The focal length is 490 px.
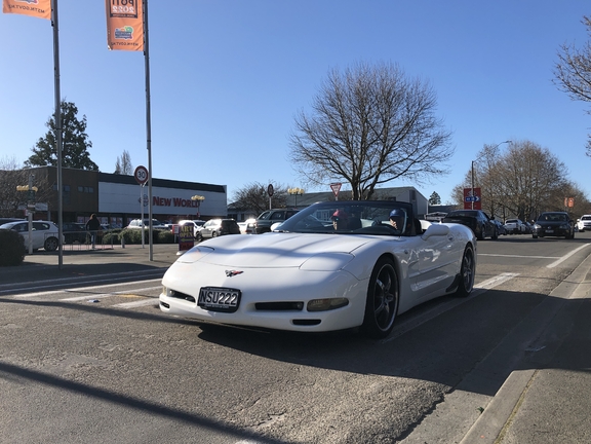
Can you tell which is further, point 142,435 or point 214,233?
point 214,233

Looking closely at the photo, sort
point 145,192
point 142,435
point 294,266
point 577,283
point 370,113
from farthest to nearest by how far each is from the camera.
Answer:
point 145,192 > point 370,113 > point 577,283 > point 294,266 > point 142,435

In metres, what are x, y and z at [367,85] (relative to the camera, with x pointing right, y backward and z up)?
(4.59, -30.86, 8.62)

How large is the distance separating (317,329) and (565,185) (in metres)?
77.1

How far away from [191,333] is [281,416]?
6.65 ft

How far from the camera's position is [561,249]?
19033 mm

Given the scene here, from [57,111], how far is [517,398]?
1183 cm

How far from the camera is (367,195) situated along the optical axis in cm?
3435

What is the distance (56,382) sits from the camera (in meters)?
3.35

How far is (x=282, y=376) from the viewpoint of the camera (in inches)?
139

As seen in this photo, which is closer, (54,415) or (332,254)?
(54,415)

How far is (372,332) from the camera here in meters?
4.40

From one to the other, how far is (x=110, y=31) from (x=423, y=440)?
15291mm

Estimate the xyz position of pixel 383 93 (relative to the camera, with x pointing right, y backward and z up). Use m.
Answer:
(5.54, -30.71, 8.13)

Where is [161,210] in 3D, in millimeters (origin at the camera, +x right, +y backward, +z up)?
(-16638, -60604, 1465)

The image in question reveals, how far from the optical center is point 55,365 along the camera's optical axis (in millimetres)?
3715

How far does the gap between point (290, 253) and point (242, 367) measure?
115cm

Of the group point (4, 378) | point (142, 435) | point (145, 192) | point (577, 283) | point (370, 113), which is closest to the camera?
point (142, 435)

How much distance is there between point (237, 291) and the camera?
3971 mm

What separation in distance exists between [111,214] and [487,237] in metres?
42.8

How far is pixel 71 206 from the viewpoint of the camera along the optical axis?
51.6m

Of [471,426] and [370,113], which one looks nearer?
[471,426]

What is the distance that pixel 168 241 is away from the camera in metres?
28.9
